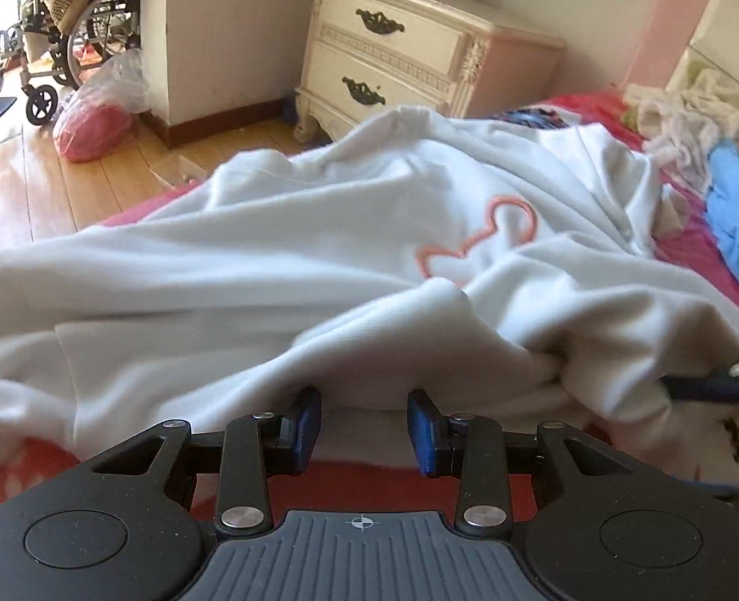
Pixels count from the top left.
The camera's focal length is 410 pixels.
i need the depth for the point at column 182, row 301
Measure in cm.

17.1

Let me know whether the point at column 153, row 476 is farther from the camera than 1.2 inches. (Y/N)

Y

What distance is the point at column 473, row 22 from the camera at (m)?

0.611

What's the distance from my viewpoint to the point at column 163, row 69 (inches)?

36.0

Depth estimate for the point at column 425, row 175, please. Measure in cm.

28.4

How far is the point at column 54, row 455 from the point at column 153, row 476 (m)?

0.117

